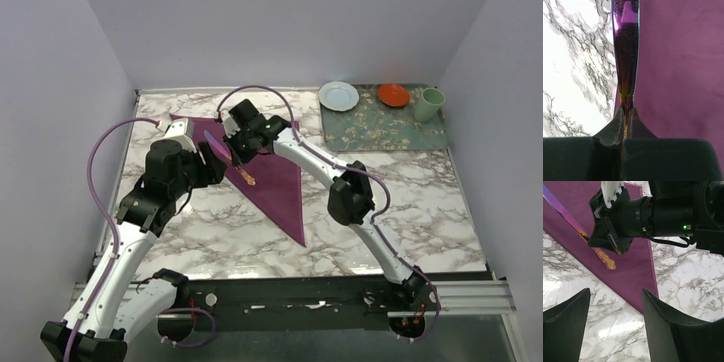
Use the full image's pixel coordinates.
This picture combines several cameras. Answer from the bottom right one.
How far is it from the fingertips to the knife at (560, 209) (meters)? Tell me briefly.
The knife at (560, 209) sits 0.212 m from the gripper's fingertips.
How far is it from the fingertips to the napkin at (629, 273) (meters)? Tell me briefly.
The napkin at (629, 273) sits 0.276 m from the gripper's fingertips.
